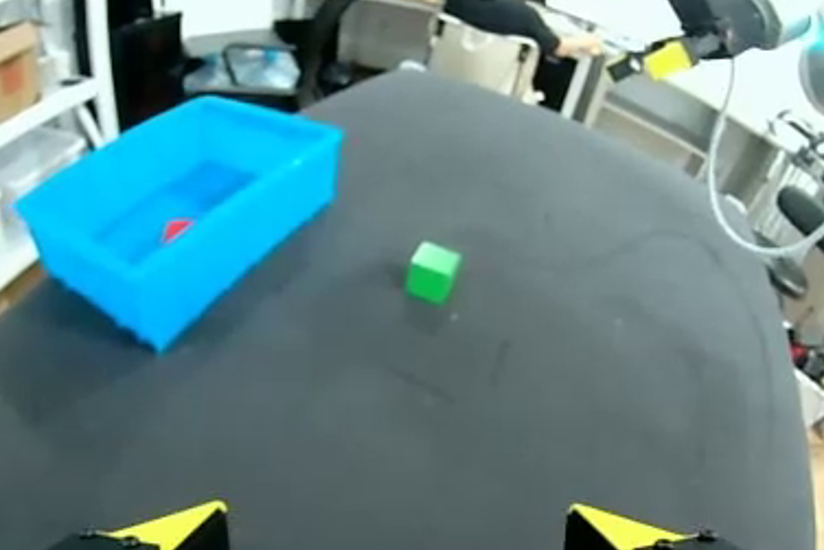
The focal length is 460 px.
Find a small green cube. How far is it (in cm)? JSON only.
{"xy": [432, 270], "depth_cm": 32.5}
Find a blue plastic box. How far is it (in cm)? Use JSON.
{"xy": [233, 167], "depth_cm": 42.4}
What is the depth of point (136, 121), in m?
1.366
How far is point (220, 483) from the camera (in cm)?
22.5
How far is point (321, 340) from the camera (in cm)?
30.2
